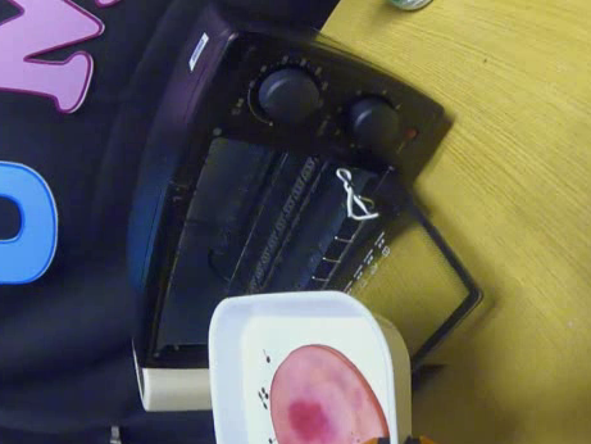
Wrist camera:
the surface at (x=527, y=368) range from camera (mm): 227
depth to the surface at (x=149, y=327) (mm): 362
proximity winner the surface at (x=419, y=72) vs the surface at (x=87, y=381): surface at (x=419, y=72)
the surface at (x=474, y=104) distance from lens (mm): 300
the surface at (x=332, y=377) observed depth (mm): 171
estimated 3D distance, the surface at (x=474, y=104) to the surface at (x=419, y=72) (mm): 88
